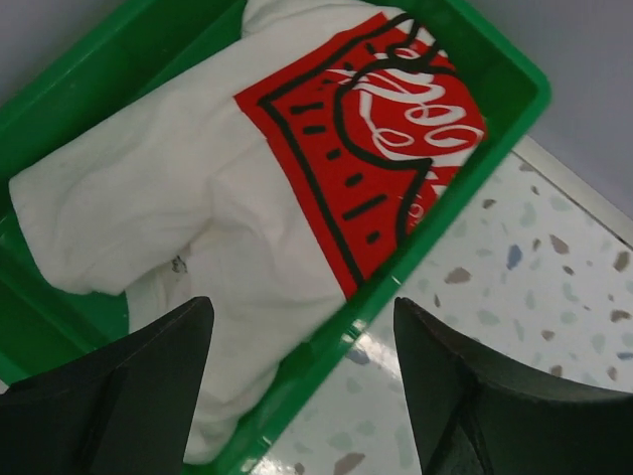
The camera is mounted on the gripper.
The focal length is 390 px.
> Not the pixel distance, the real one: how far is the red-and-white chest graphic at <377, 118> from pixel <204, 457>? Measure in cm. Round it.
24cm
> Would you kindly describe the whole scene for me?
A crumpled white cloth item, which looks like a shirt with a red, black and white print, lies in a green tray. The tray rests on a pale speckled surface, with plain grey areas in the upper corners. Two dark gripper fingers reach in from the bottom of the view.
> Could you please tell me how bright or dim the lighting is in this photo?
The lighting is rather dim, with the edges of the scene in shadow.
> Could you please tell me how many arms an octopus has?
An octopus has eight arms.
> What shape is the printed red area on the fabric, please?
Roughly rectangular
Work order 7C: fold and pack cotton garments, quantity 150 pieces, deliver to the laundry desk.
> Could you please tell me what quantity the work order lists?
150 pieces
> In the actual world, the off-white t-shirt at <176, 199> is how far from the green tray at <468, 168>? Measure in cm. Round it.
20cm
